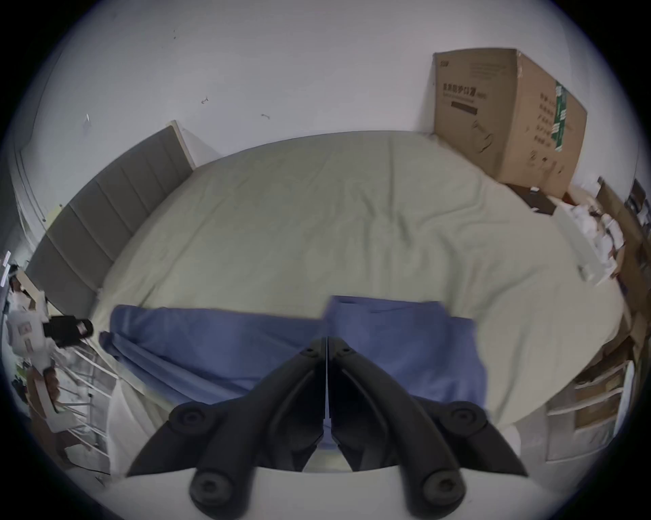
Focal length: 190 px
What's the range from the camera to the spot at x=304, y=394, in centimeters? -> 6.2 centimeters
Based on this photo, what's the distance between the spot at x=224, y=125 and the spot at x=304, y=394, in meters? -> 1.270 meters
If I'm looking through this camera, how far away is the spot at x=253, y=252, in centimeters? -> 35.2 centimeters
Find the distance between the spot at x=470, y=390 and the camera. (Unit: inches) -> 5.8 inches
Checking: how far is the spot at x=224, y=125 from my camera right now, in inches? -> 32.8 inches
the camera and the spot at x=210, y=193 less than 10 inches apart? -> Nope
